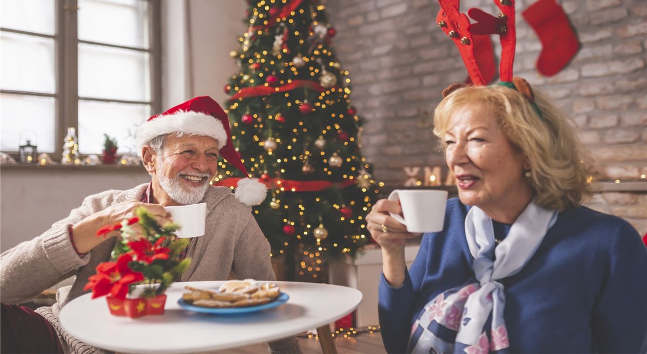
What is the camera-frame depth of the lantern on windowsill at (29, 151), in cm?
333.8
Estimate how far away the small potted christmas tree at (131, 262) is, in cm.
107.7
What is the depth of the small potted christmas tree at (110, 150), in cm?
367.4
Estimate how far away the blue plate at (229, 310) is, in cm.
103.7
